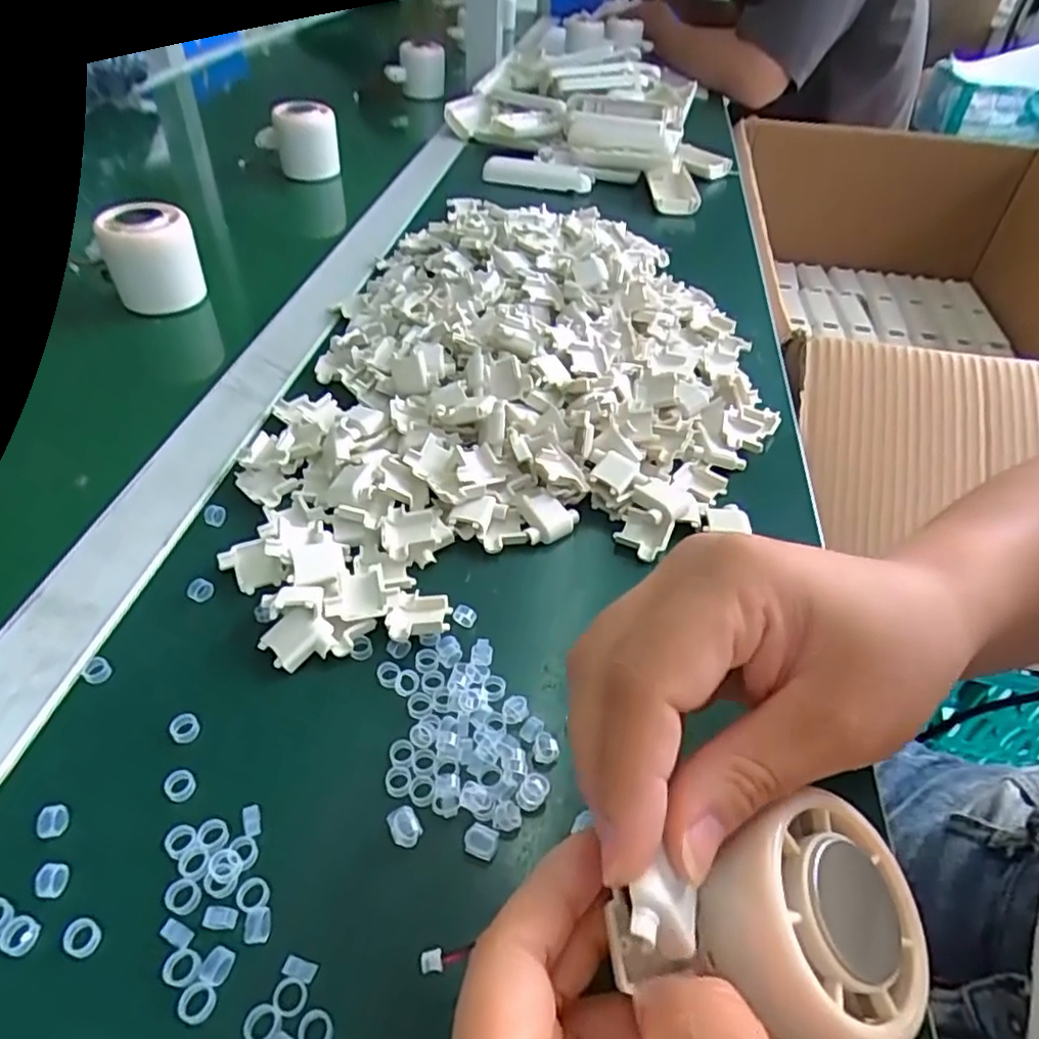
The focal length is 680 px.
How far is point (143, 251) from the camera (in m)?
0.425
